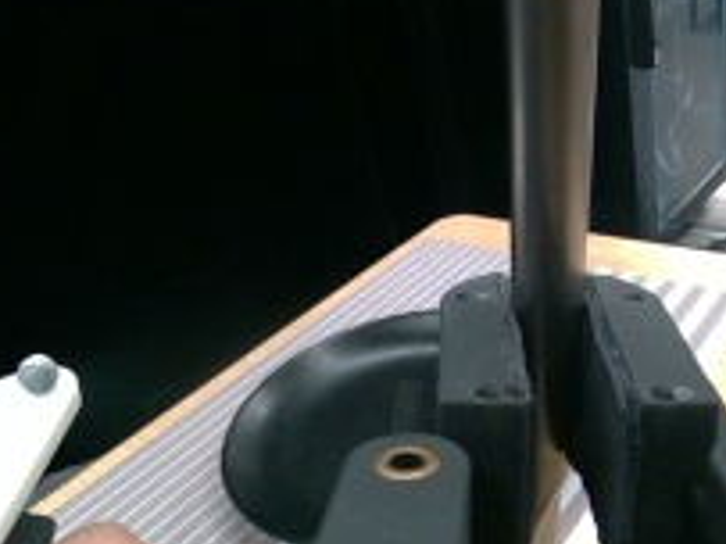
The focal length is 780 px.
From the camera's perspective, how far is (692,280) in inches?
21.40

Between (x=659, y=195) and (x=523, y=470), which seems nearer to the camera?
(x=523, y=470)

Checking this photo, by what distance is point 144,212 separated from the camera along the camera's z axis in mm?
1248

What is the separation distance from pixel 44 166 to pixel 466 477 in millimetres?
1159

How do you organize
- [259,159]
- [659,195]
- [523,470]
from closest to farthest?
[523,470] < [259,159] < [659,195]

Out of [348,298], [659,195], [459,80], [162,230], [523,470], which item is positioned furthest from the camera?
[659,195]

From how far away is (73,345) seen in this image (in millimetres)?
1195

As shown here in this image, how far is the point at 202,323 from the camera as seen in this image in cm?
135.5

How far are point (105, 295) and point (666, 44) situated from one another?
4.049 feet

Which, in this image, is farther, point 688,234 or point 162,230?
point 688,234

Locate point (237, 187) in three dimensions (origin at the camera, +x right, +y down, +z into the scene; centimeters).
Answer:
(-20.5, -14.1, 136.7)

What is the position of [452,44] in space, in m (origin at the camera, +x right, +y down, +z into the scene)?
(0.184, -0.455, 1.558)

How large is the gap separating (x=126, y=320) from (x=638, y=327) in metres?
1.230

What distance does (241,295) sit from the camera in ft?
4.624

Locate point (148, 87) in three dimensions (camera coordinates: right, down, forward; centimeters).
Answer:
(-31.2, -27.3, 122.2)

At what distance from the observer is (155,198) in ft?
4.127

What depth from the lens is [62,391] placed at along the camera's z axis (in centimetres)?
13.2

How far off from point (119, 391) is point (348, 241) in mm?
534

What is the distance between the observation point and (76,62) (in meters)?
1.139

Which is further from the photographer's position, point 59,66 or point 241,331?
point 241,331

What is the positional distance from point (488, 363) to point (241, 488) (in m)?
0.373

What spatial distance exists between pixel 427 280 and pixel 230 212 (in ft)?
2.572

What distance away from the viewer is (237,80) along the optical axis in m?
1.335
